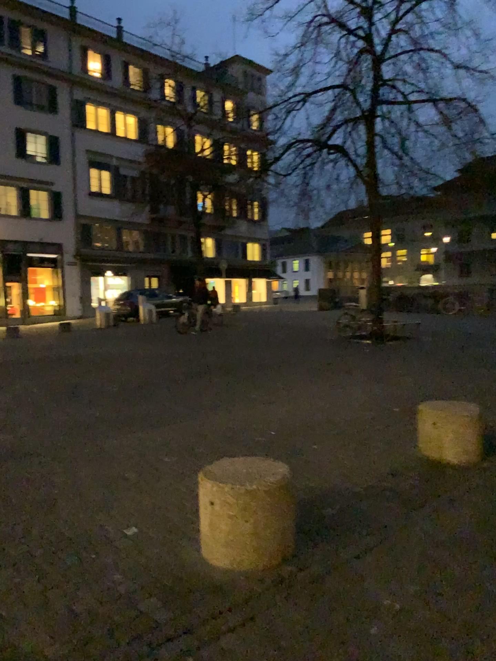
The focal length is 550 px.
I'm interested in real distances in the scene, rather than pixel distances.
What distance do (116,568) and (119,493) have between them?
996 millimetres

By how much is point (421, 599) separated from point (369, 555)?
42 cm

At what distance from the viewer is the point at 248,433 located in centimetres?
489

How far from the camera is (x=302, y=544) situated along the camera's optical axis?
9.41 ft

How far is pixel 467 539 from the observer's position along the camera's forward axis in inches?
115

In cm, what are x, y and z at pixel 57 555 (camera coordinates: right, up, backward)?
(-96, -117, -277)

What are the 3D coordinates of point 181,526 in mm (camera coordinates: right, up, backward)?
(-371, -1142, -3076)

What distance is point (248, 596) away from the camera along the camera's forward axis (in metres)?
2.38

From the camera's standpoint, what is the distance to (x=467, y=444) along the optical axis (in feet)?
14.1

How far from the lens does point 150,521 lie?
3.16 m

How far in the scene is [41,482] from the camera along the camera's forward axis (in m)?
3.80

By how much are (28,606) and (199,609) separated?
72 cm

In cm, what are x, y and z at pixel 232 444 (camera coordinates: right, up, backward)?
(-12, -102, -461)

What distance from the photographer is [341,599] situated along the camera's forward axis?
2354 mm

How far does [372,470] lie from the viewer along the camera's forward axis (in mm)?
4023
